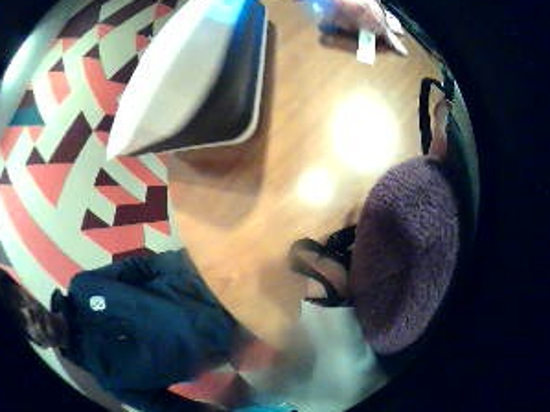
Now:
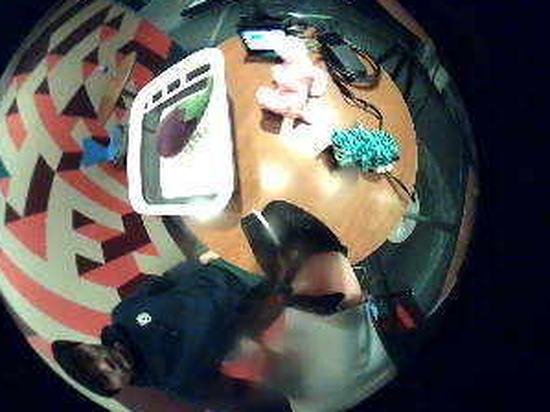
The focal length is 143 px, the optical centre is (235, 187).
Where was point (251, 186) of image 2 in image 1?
[289, 139]
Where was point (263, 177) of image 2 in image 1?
[323, 122]
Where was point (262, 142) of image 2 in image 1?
[322, 62]
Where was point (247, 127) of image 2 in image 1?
[295, 45]
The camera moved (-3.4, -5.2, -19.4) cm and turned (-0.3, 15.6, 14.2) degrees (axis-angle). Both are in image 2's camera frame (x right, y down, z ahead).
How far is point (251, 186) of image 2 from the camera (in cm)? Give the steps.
Same point in image 1: (289, 139)
Lens distortion: small
Corrected for the turn = (289, 139) rotated by (0.3, -15.6, -14.2) degrees = (236, 134)
Shift in y = 134 - 186 = -52 px
Pixels from centre = 134 - 187 = -53 px
Depth = (focal length * move down - pixels from centre * move ahead) / shift = (143 * (-5.2) - (-53) * (-19.4)) / (-52) = (-743.6 - 1028.2) / (-52) = -1771.8 / (-52) = 34.1 cm
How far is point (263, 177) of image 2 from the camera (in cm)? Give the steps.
Same point in image 1: (323, 122)
Lens distortion: too large to triangulate
Estimated depth ~ 32.1 cm
